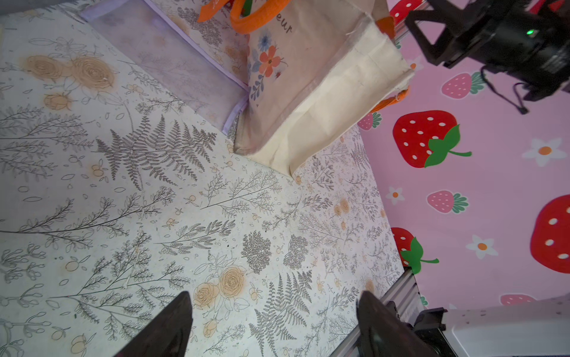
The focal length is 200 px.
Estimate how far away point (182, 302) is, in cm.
8.4
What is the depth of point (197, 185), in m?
0.297
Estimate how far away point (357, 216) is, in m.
0.551
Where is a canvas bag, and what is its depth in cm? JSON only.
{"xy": [325, 66], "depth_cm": 24.7}
